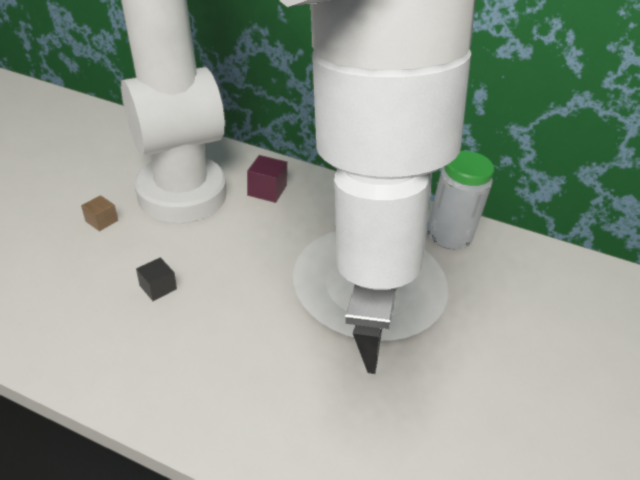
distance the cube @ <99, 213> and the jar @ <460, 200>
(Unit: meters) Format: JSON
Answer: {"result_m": 0.460}
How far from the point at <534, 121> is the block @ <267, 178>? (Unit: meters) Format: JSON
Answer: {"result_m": 0.561}
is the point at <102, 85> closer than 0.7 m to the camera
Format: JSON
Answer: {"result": false}
